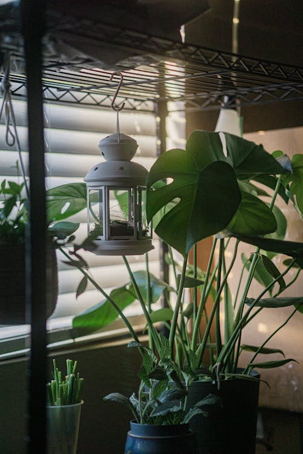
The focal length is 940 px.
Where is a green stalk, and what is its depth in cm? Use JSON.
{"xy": [215, 305], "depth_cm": 178.3}
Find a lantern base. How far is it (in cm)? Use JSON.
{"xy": [122, 247], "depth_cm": 162.6}
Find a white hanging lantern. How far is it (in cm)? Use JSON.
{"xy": [118, 200], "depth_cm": 173.0}
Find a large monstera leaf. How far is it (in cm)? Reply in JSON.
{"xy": [207, 187], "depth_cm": 157.7}
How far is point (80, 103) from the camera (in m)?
2.041
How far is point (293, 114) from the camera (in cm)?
218.6
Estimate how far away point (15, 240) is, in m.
1.463
